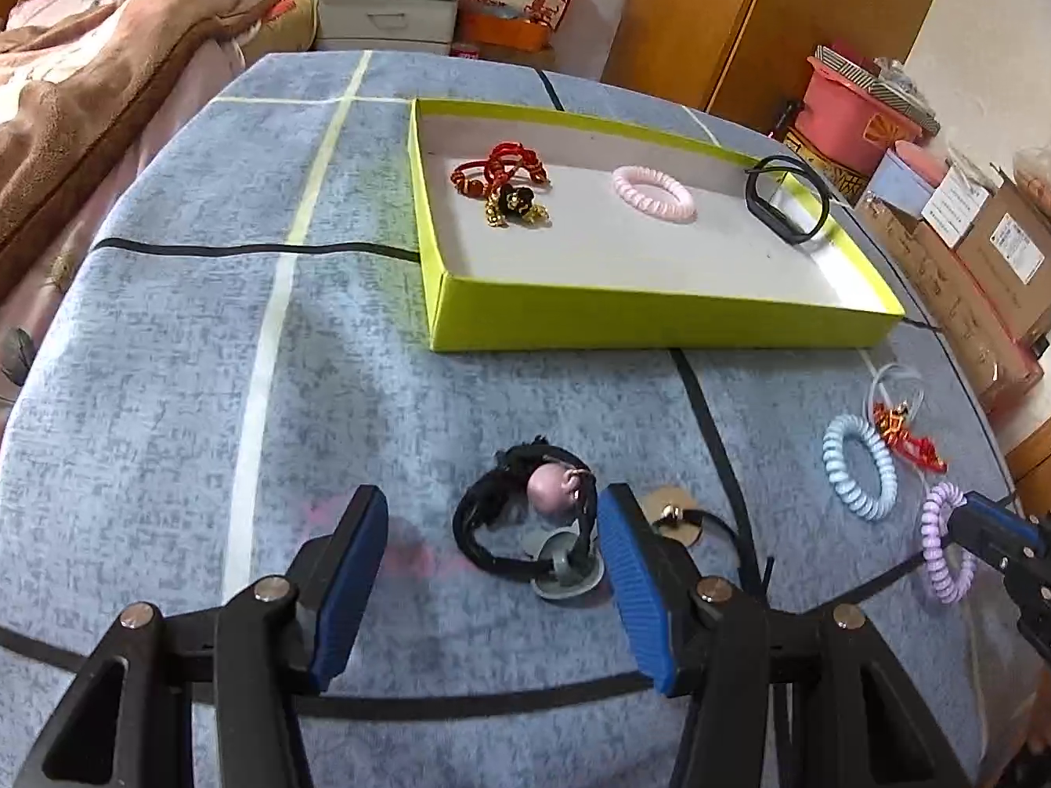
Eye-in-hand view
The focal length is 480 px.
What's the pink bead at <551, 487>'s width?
I'd estimate 1.5 centimetres.

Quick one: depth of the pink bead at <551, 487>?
The pink bead at <551, 487> sits about 13.2 centimetres away.

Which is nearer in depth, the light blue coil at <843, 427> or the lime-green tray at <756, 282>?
The light blue coil sits closer.

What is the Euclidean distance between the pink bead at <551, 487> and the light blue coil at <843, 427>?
About 15.1 centimetres, straight-line.

